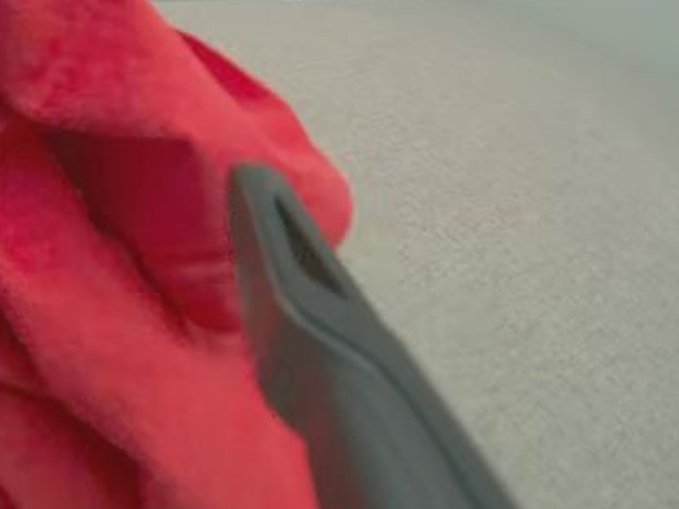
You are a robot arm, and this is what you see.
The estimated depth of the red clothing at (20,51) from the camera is 10.4 cm.
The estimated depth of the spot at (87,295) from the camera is 12.0 cm.
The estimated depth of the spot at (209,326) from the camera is 13.8 cm.
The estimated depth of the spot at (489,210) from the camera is 43.2 cm.
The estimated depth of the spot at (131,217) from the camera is 12.9 cm.
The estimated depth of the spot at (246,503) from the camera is 13.1 cm.
